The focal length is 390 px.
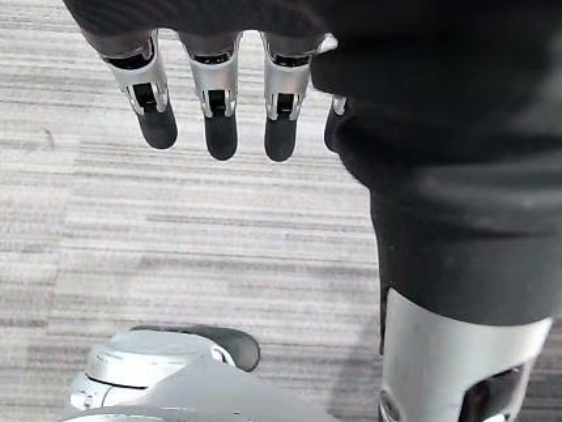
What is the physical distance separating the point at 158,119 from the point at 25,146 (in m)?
0.546

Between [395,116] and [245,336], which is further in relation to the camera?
[245,336]

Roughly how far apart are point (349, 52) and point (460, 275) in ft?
0.130

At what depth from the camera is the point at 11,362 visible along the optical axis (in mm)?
487

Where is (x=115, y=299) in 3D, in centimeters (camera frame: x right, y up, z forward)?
(-22.9, -12.3, 52.7)

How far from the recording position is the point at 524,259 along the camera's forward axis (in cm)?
6.3

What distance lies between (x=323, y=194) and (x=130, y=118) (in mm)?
325

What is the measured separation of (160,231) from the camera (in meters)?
0.567

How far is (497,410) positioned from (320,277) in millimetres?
491

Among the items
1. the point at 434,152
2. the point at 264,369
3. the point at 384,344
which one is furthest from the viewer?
the point at 264,369

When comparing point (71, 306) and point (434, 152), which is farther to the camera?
point (71, 306)

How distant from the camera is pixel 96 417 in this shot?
12.3 cm

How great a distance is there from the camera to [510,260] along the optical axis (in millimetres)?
63

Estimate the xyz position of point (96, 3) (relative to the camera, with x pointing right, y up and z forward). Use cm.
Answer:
(-4.2, 4.7, 9.3)

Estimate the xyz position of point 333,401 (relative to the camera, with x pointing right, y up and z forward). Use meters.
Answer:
(0.071, -0.254, 0.507)

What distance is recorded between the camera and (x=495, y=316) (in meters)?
0.067

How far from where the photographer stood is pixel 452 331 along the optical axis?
70 millimetres

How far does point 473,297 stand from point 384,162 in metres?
0.027

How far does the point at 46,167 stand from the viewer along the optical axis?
1.917ft

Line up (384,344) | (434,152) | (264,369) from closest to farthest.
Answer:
(434,152) < (384,344) < (264,369)

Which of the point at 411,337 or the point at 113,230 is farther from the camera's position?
the point at 113,230

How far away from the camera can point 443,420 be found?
79 millimetres

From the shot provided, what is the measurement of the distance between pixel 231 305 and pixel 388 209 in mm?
495
